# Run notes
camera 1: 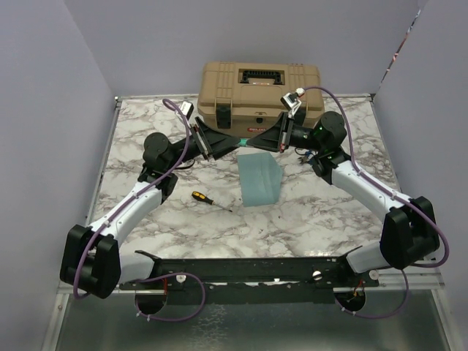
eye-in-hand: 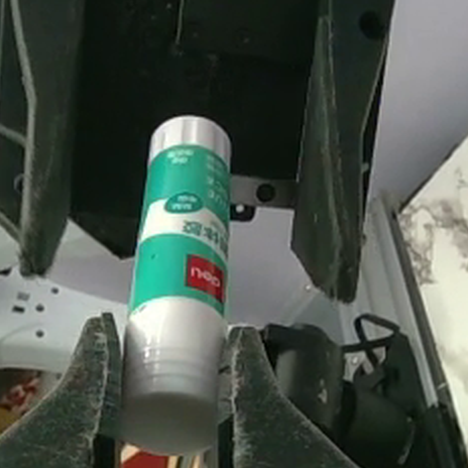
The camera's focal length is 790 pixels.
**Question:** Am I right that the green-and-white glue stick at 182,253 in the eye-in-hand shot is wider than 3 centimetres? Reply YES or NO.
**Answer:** NO

